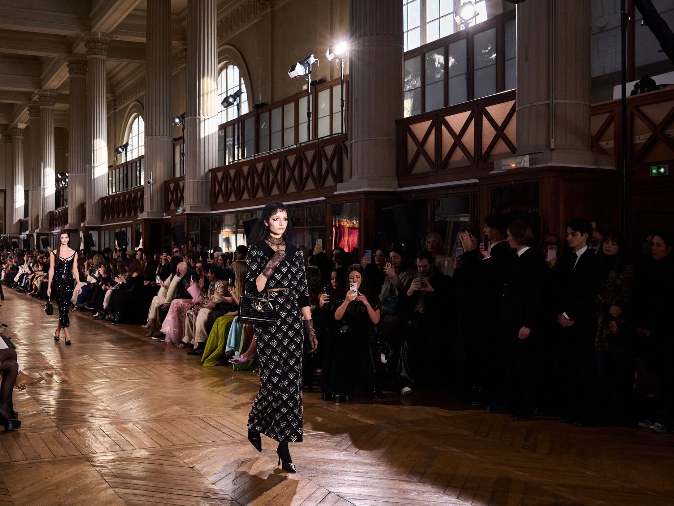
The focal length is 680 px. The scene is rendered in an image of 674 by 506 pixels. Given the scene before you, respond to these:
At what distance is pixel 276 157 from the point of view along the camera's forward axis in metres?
14.3

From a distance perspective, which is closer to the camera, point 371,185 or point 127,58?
point 371,185

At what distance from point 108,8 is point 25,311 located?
11.4 metres

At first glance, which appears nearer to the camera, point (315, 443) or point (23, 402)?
point (315, 443)

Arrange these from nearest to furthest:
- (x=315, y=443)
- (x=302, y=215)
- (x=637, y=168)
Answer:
1. (x=315, y=443)
2. (x=637, y=168)
3. (x=302, y=215)

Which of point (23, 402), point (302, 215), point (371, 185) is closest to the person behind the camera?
point (23, 402)

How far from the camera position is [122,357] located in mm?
8957

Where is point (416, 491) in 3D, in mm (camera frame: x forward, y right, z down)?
(3934, 460, 1372)

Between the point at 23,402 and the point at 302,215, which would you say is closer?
the point at 23,402

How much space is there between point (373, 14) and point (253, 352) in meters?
5.41

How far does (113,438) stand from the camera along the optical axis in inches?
199

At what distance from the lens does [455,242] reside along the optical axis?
30.3ft

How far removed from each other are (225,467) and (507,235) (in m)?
2.98

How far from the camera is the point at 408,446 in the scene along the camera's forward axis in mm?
4846

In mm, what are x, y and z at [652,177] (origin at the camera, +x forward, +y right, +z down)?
(7377, 3384, -812)

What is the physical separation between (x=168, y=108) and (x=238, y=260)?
12.9 metres

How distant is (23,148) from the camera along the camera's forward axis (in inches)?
1597

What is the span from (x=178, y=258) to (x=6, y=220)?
33565mm

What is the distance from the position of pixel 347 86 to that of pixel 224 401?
8765mm

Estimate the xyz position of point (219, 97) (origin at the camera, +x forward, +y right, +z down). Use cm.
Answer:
(2261, -393, -519)

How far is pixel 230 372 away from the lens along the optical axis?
7875mm

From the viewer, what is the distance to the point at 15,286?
25.4m

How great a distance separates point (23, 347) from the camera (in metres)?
9.91
